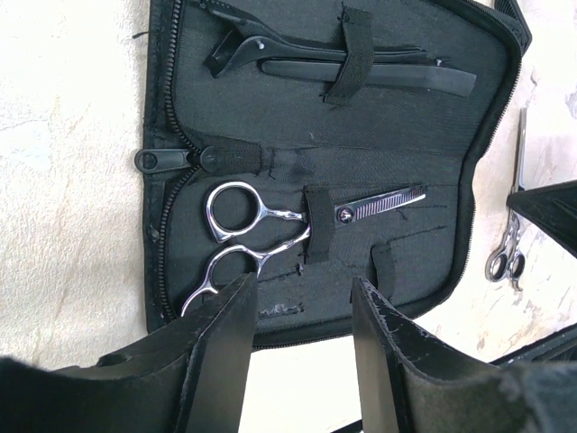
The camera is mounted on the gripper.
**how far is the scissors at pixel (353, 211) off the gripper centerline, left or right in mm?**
right by 24 millimetres

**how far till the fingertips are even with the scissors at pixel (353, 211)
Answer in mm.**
65 millimetres

